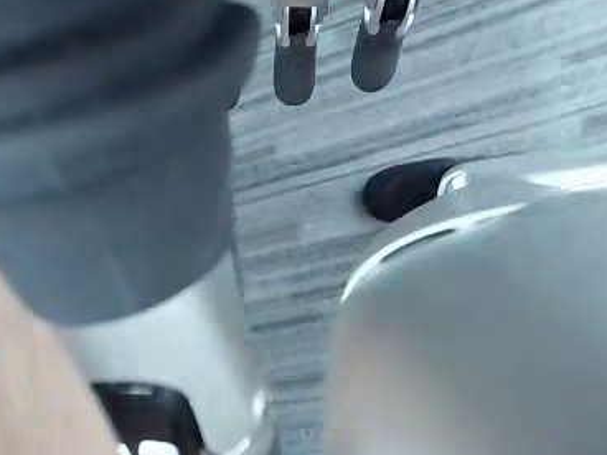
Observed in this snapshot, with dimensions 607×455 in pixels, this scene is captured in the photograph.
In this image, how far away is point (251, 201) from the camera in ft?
2.106

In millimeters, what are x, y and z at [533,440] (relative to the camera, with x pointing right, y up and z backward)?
(32, -30, -78)

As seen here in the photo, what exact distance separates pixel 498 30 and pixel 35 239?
1.986ft

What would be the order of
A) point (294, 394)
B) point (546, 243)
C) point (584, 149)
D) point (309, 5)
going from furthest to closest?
point (294, 394) → point (584, 149) → point (309, 5) → point (546, 243)

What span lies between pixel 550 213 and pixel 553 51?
1.705ft

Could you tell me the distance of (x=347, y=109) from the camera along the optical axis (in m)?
0.609

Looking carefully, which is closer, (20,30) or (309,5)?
(20,30)

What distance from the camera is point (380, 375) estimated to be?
9.6 cm

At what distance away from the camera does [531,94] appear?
569mm

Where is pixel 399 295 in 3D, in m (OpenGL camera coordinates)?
(0.020, -0.014, -0.111)

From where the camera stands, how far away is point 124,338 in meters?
0.064

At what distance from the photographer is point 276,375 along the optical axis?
65.0 centimetres

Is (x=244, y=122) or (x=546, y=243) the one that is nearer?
(x=546, y=243)

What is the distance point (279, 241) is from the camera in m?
0.637

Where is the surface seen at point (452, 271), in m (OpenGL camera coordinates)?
(0.031, -0.009, -0.111)

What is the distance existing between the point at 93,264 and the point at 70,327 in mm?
12

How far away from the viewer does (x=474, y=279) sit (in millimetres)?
106

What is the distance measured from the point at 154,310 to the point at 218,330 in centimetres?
1.0

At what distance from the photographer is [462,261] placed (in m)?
0.112

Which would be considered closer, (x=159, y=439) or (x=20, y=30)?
(x=20, y=30)

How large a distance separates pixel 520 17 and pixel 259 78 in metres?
0.293

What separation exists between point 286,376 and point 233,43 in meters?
0.626

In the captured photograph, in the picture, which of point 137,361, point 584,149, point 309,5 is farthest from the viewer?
point 584,149
